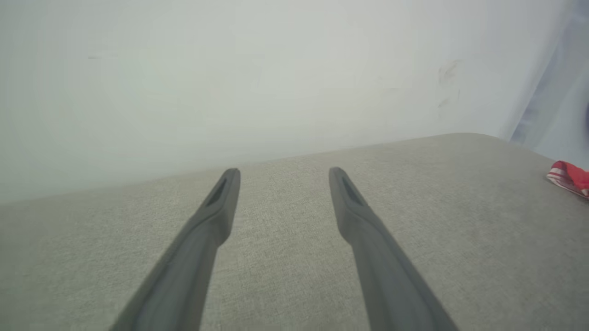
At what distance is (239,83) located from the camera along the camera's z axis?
45.9 cm

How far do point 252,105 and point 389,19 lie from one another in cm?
36.4

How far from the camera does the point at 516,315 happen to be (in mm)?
162

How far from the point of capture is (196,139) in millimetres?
481

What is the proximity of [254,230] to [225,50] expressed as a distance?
13.67 inches

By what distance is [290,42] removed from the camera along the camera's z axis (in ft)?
1.50

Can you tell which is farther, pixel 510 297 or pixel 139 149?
pixel 139 149

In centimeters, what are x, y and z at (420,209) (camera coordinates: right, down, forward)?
(15.1, 6.3, 26.4)

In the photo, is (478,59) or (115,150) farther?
(478,59)

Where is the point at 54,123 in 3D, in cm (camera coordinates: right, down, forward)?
(-42.8, -5.7, 38.7)

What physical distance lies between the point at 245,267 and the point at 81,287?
13.7cm

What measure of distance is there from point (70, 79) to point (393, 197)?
54.3 centimetres

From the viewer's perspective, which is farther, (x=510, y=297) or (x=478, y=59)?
(x=478, y=59)

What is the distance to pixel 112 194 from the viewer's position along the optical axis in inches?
12.17

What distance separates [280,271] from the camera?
0.642 feet

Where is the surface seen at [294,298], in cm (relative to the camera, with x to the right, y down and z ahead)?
(0.1, 11.2, 17.6)

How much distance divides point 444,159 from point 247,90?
390 mm

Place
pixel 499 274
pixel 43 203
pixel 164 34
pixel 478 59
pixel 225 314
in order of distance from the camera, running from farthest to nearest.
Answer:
pixel 478 59 > pixel 164 34 > pixel 43 203 > pixel 499 274 > pixel 225 314

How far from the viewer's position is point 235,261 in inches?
8.01

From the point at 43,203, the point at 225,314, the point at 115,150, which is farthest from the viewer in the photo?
the point at 115,150

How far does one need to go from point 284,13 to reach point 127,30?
275mm

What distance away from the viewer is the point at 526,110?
0.82 m

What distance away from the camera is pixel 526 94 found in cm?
77.2
